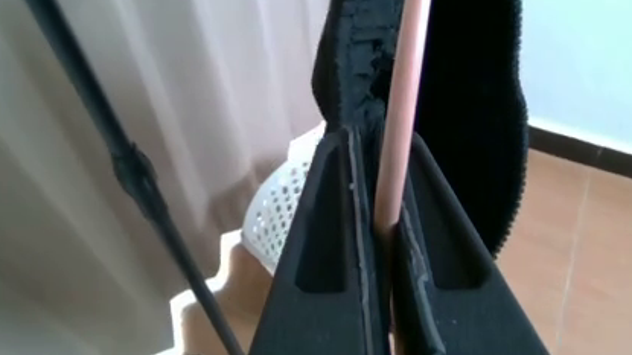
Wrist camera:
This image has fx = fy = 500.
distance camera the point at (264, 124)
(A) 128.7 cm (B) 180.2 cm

A

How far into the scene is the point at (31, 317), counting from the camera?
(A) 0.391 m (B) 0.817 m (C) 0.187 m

B

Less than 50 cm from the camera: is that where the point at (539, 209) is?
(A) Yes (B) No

B

